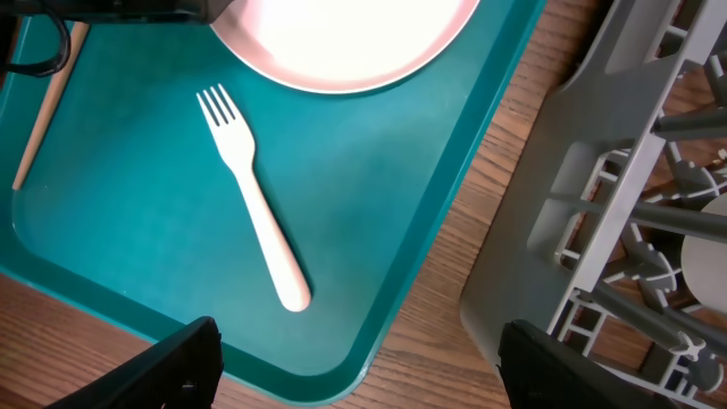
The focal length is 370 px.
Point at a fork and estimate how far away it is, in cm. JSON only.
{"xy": [252, 194], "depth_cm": 24.7}
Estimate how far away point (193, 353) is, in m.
0.08
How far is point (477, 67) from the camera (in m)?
0.24
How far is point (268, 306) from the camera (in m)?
0.27
